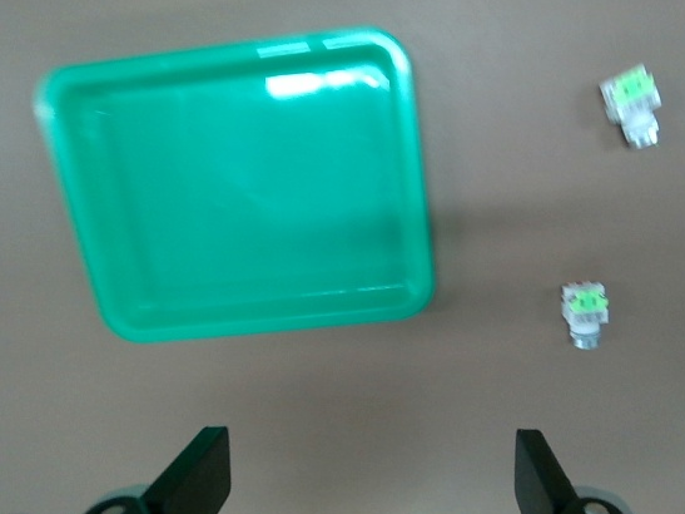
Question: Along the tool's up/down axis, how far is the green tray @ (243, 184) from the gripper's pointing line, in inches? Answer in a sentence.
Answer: The green tray is 4.1in up.

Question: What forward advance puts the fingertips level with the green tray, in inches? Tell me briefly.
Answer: 12.7in from the fingertips.

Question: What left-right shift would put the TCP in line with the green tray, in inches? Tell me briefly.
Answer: About 5.9in left, I think.

